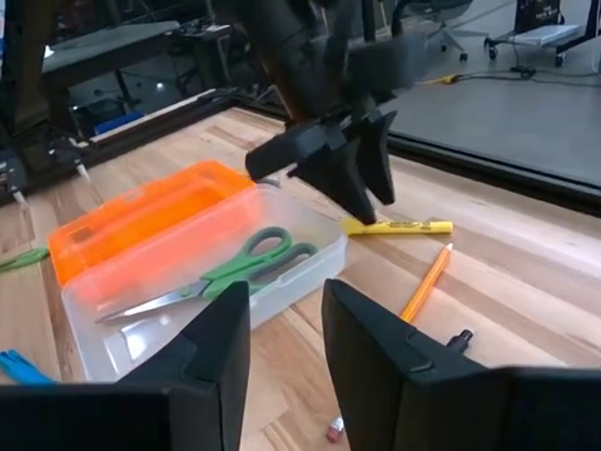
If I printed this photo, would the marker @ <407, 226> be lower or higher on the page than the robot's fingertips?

higher

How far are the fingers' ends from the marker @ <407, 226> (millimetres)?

282 mm

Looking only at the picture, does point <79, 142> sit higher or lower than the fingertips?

higher

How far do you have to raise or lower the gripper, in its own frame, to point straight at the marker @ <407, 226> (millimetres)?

down by 71 mm

